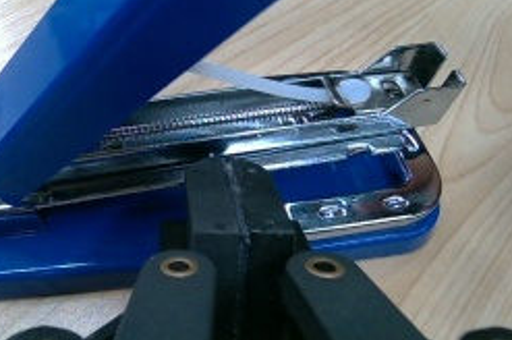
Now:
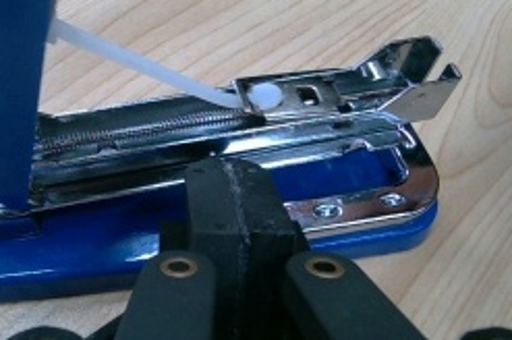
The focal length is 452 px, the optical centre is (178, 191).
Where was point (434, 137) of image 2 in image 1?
[436, 142]
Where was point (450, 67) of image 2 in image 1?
[455, 73]
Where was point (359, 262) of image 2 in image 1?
[360, 263]
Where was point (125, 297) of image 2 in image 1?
[126, 296]
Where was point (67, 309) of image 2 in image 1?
[70, 307]
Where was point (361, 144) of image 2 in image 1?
[365, 147]
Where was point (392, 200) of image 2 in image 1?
[396, 202]
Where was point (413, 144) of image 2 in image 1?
[416, 147]
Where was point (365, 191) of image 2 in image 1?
[368, 193]
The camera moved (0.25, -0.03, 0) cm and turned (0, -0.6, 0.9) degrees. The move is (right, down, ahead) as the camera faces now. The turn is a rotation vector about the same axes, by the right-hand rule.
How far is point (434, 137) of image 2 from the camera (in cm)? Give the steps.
In image 1: (436, 142)
Lens distortion: small
Corrected for the turn = (436, 142) rotated by (0, 0.6, -0.9) degrees = (442, 138)
Parallax in x = 442 − 434 = 8 px, too small to triangulate
Depth by eye ≈ 14.8 cm
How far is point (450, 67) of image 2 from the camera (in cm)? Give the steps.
In image 1: (455, 73)
Lens distortion: small
Corrected for the turn = (455, 73) rotated by (0, 0.6, -0.9) degrees = (460, 68)
Parallax in x = 460 − 450 = 10 px
Pixels from centre = 460 − 178 = 282 px
Depth = (focal length × move right − pixels from centre × move ahead) / parallax = (452 × 0.25 − 282 × 0) / 10 = (113 − 0) / 10 = 113 / 10 = 11.3 cm
